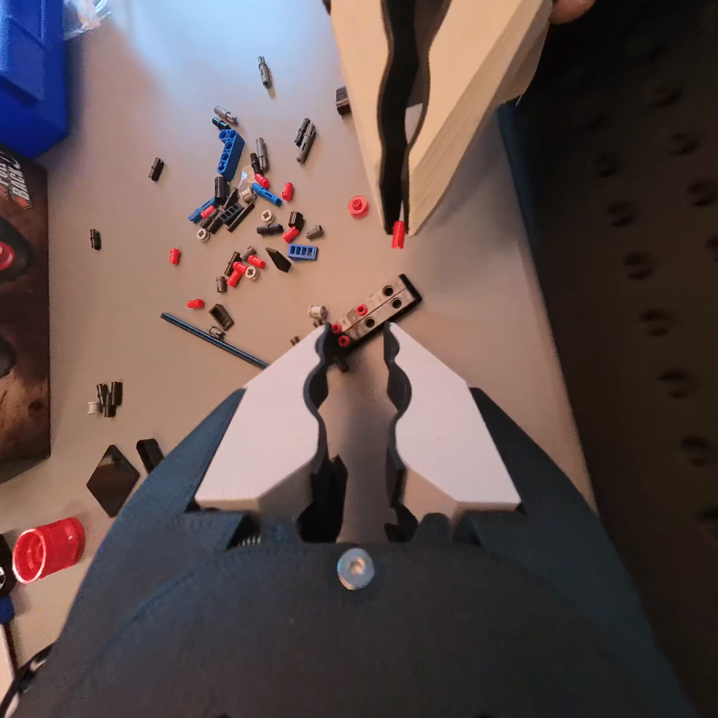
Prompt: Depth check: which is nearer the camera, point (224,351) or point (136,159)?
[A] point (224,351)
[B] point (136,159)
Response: [A]

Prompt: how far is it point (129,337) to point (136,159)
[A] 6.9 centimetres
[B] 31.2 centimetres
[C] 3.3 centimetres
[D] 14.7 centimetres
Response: [D]

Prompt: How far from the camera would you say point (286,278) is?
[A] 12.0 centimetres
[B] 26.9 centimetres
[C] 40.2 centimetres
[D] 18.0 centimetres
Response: [D]

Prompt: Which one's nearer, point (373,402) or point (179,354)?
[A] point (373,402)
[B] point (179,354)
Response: [A]

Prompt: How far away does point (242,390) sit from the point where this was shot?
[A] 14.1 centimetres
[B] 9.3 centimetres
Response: [B]

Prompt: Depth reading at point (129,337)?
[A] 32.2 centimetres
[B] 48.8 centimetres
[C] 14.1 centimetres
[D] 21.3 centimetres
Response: [D]

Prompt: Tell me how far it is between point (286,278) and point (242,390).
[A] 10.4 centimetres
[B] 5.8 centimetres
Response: [A]

